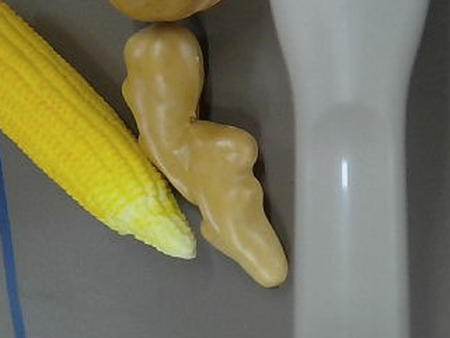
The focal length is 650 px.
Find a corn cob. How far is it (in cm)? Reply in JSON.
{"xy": [25, 87], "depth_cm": 31.9}
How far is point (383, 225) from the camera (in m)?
0.14
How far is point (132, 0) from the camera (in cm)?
27.6
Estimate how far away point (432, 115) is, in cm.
27.0
